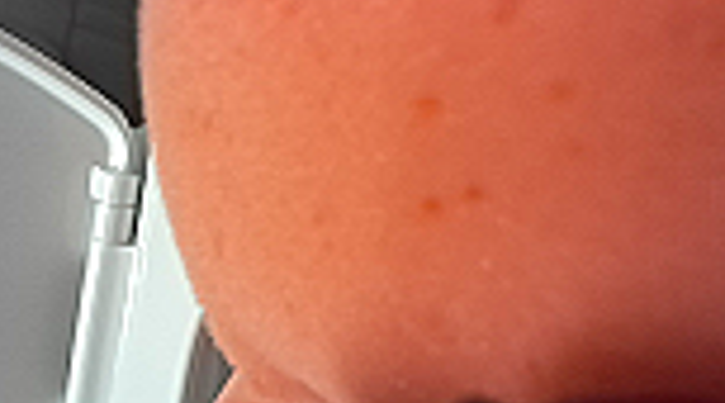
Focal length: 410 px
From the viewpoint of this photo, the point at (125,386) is 24.6 centimetres away.
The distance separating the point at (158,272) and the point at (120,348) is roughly 5.9 centimetres.
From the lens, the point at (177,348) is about 23.0 centimetres away.
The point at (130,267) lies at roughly 24.6 centimetres from the camera.
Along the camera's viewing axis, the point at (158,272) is 23.7 centimetres out.
